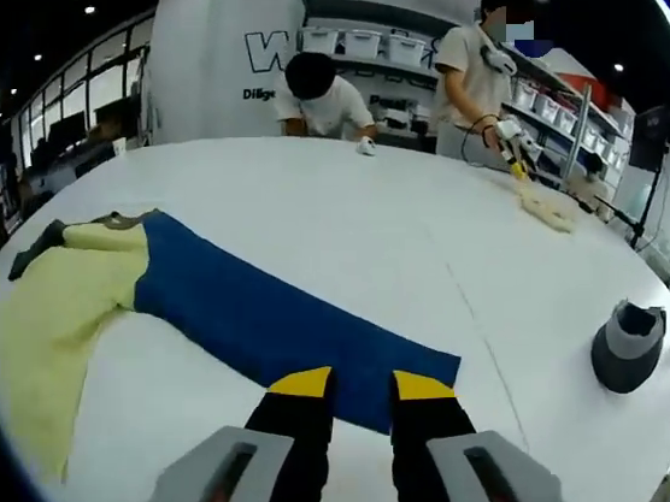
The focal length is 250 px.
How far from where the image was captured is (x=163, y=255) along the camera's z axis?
0.271 m

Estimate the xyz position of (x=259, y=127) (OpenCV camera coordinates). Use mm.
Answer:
(-805, -1295, 2368)

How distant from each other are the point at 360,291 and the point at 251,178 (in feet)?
1.257

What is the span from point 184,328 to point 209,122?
9.173 feet

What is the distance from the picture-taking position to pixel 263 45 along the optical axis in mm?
1860

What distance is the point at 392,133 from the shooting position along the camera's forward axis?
6.038ft

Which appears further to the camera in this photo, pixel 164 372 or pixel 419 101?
pixel 419 101

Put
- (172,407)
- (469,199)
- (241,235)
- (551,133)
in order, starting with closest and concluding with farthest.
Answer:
(172,407) < (241,235) < (469,199) < (551,133)

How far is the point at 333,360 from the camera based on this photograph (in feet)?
0.633

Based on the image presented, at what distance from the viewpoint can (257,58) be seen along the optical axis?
194.2 centimetres

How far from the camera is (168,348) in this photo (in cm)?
18.1

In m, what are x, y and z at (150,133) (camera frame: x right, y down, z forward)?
(-1.980, -1.243, 1.955)

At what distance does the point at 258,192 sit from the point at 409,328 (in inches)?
14.43

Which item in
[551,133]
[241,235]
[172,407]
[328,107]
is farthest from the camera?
[551,133]

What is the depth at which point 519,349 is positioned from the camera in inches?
8.04

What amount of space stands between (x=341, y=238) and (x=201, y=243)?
0.192m

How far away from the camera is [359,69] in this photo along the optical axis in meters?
1.994

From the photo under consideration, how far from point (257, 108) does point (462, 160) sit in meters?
2.158

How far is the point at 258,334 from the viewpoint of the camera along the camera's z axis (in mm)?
206

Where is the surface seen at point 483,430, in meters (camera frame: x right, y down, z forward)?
(0.115, 0.144, 0.139)

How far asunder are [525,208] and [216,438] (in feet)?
2.653
